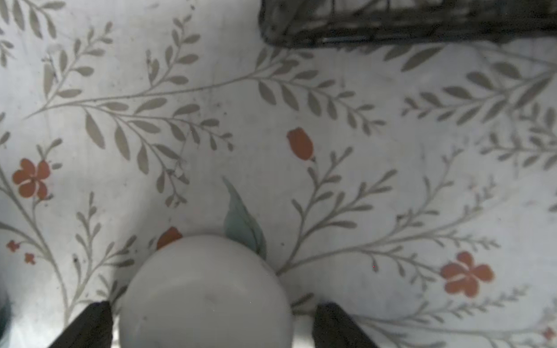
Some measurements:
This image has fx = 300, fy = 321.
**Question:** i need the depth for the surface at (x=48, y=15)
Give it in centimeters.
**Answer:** 7.3 centimeters.

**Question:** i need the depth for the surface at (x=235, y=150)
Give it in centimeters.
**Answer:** 9.0 centimeters.

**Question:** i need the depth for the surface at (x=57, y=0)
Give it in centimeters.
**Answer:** 7.3 centimeters.

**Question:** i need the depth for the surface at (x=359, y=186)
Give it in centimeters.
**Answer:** 9.8 centimeters.

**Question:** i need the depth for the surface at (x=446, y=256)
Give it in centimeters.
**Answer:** 10.7 centimeters.

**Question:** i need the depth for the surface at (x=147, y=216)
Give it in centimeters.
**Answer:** 9.0 centimeters.

